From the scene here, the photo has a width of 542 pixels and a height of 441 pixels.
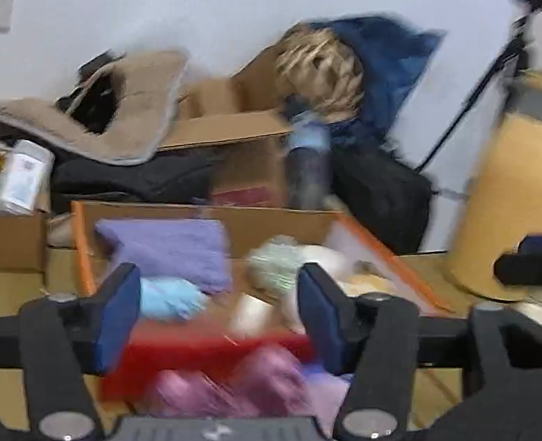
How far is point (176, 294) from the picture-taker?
434 mm

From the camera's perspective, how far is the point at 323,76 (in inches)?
40.21

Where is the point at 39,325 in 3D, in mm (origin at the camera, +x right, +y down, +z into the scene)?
(-43, 21, 91)

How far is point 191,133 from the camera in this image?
69.6 centimetres

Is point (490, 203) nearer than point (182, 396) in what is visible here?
No

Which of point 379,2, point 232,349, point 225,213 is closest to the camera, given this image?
point 232,349

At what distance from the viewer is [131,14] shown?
960mm

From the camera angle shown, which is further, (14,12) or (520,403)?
(14,12)

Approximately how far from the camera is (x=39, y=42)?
0.909 m

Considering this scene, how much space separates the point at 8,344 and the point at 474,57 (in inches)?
59.86

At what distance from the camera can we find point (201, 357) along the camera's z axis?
14.41 inches

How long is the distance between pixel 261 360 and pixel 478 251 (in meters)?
0.419

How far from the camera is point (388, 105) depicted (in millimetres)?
1056

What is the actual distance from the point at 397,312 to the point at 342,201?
0.705 metres

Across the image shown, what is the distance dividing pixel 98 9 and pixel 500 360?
3.378 ft

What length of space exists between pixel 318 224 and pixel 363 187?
141 mm

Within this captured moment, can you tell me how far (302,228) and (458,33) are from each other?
0.986 m

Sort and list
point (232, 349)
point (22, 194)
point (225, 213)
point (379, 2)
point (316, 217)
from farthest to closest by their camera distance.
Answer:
point (379, 2)
point (316, 217)
point (225, 213)
point (22, 194)
point (232, 349)

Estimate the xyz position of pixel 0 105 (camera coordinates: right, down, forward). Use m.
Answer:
(-0.372, -0.150, 0.631)

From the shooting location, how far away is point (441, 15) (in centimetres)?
126.9

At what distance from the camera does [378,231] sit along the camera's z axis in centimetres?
72.2

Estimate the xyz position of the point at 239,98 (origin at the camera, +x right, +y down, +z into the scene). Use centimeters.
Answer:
(-6.0, -23.4, 97.6)

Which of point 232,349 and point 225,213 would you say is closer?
point 232,349
